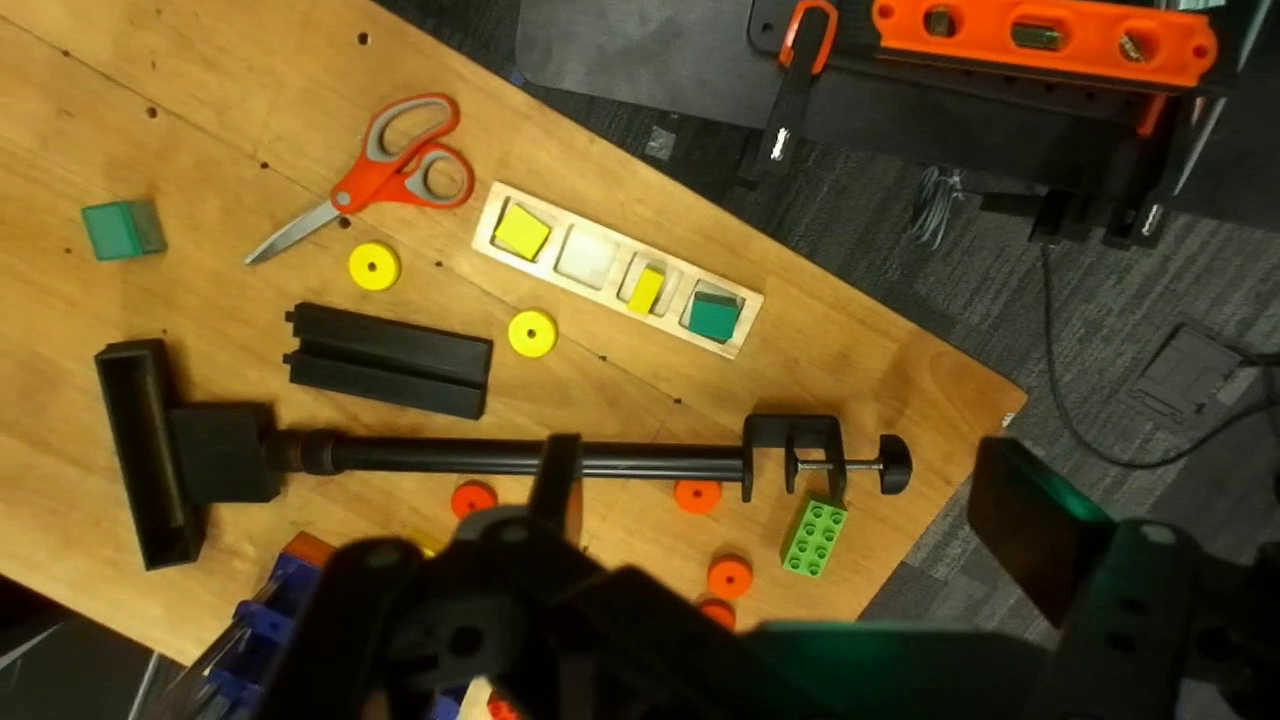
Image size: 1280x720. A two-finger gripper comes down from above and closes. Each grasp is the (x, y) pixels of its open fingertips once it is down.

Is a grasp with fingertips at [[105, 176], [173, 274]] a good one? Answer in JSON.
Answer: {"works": true}

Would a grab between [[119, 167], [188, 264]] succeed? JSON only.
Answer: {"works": false, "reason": "slips"}

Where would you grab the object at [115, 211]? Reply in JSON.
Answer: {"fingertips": [[120, 190], [140, 268]]}

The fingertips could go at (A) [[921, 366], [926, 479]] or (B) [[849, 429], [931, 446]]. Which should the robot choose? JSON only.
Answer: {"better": "B", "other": "misses"}

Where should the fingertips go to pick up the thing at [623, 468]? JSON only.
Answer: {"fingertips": [[773, 485], [781, 401]]}

